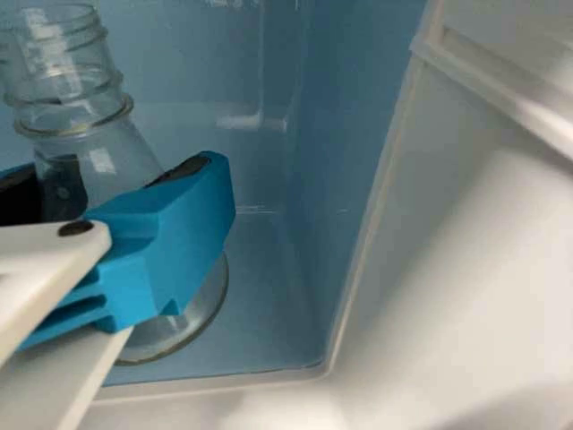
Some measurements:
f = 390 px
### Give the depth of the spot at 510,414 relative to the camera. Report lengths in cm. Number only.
8.2

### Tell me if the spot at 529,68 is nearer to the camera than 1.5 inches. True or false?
false

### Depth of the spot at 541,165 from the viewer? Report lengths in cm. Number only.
6.9

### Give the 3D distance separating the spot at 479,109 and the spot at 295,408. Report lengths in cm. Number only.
14.9

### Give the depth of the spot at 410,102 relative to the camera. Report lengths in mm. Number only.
104

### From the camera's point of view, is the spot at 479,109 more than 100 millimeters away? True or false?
false

